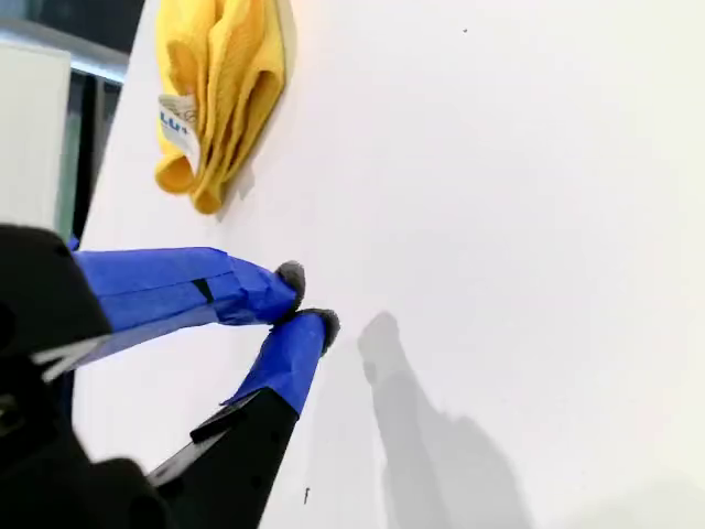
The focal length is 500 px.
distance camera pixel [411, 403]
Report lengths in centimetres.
16.7 cm

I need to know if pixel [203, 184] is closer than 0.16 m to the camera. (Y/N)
N

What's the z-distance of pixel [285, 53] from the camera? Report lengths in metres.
0.259 m

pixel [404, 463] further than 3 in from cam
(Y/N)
Y

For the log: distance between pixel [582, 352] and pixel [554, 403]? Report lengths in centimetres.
1.6 cm

